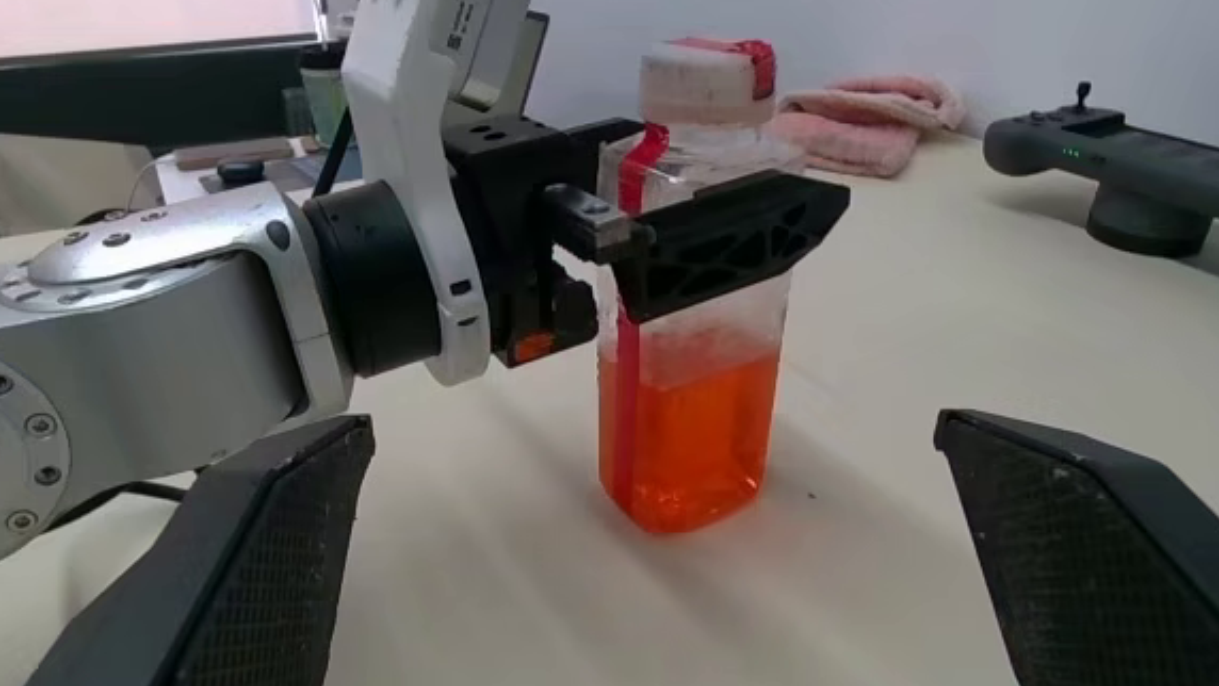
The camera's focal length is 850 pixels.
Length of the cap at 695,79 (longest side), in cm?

3.5 cm

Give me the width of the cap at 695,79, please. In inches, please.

0.9 in

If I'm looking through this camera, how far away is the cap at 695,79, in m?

0.220 m

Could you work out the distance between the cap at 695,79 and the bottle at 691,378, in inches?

3.5 in

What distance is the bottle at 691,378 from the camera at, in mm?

260 mm

